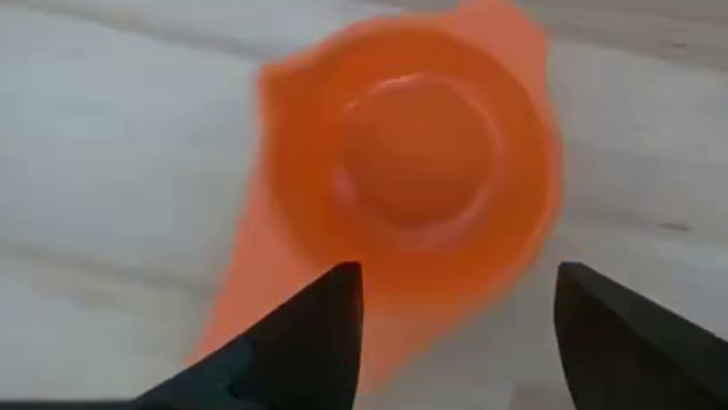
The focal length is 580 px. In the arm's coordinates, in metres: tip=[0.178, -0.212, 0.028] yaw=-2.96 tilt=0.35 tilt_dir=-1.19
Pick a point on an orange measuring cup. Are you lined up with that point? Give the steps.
Orange measuring cup: at (406, 176)
Going straight down, the gripper lands at: (462, 262)
Gap right in the picture ≈ -0.013 m
Gap up in the picture ≈ 0.021 m
Picture right, in the arm's axes = (cos(yaw), sin(yaw)) = (cos(-2.96), sin(-2.96)) = (-0.984, -0.181)
Picture up, in the arm's axes = (-sin(yaw), cos(yaw)) = (0.181, -0.984)
Move = gap right · picture right + gap up · picture up = -0.013 · (-0.984, -0.181) + 0.021 · (0.181, -0.984) = (0.017, -0.018) m
Target = tip + move = (0.178, -0.212) + (0.017, -0.018) = (0.195, -0.230) m
Length of the move = √(0.017² + (-0.018)²) = 0.025 m
Lined up (within 0.02 m)? 0.025 ≥ 0.02, so no
